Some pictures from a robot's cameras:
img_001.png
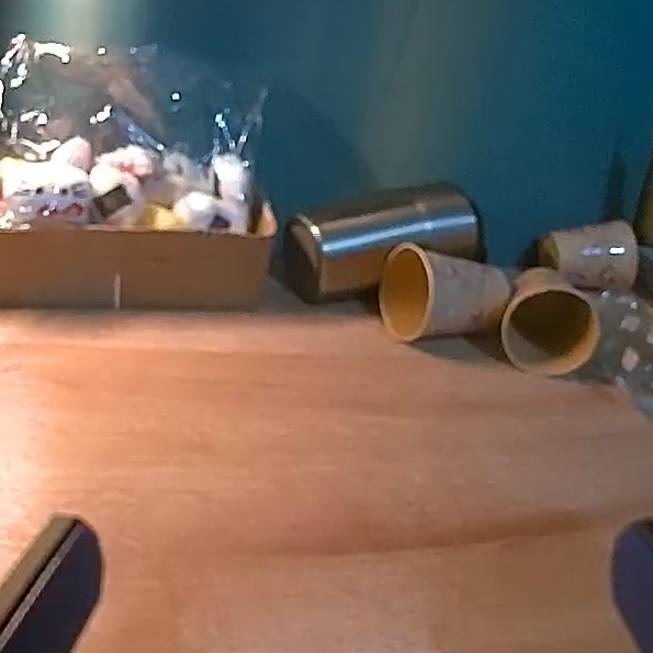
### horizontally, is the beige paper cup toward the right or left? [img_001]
right

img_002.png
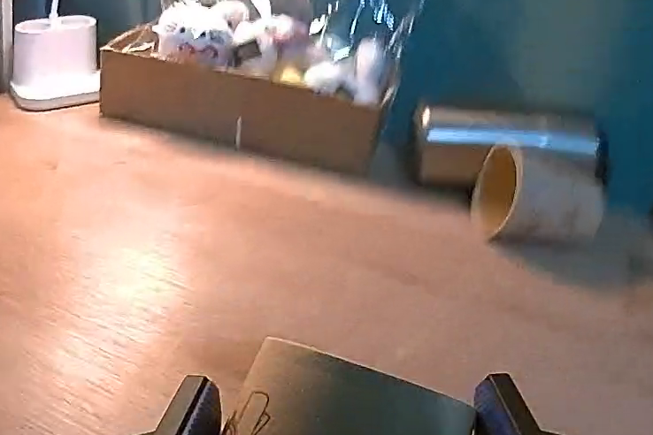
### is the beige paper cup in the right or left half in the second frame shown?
right

